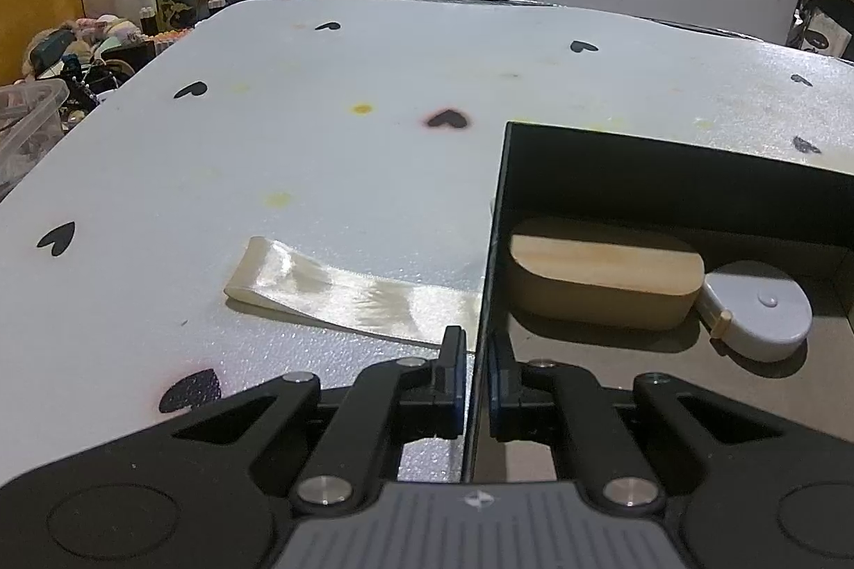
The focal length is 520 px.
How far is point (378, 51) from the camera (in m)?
0.435
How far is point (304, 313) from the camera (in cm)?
21.1
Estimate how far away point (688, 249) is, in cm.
22.1
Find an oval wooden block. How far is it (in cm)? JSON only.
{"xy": [581, 271], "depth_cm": 20.8}
